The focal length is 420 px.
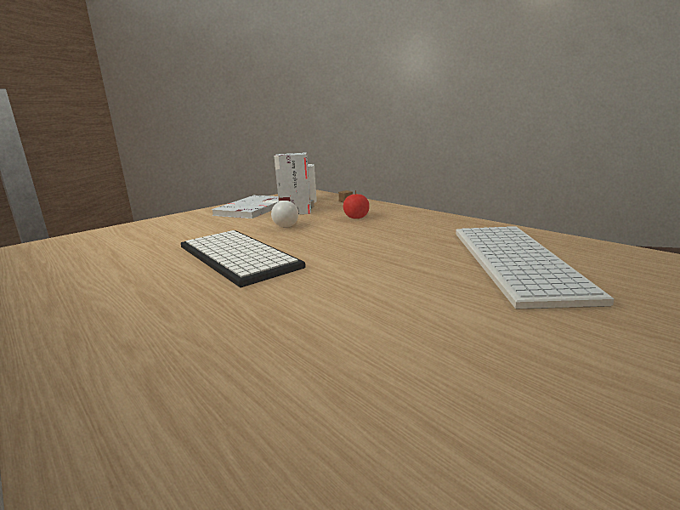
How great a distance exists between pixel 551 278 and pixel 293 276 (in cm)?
41.1

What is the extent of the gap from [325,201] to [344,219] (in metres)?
0.237

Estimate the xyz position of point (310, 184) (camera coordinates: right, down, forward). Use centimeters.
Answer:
(-8.9, -21.2, 127.3)

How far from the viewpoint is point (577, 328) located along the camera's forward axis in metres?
0.523

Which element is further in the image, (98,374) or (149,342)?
(149,342)

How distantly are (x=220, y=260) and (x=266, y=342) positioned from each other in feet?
0.991

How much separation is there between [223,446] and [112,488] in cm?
8.7

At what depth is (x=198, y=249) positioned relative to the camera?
0.858 meters

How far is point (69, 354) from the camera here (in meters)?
0.525

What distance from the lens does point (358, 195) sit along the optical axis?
41.84 inches

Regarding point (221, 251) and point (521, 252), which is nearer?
point (521, 252)

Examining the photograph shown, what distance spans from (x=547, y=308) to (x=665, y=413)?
0.689 feet

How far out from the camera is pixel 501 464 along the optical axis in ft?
1.097

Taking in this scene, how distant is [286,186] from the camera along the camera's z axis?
3.728 ft

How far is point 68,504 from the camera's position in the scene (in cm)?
32.0

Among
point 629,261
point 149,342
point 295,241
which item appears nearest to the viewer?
point 149,342

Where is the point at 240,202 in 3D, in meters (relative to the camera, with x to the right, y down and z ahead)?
(-0.301, -0.158, 1.268)

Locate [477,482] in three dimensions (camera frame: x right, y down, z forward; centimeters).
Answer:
(10.4, 17.3, 32.0)

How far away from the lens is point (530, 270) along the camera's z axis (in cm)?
66.1

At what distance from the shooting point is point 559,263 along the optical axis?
2.248 ft

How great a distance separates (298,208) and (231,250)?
357 millimetres

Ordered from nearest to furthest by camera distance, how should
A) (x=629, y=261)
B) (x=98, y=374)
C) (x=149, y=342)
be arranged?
(x=98, y=374), (x=149, y=342), (x=629, y=261)

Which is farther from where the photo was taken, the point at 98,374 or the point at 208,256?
the point at 208,256
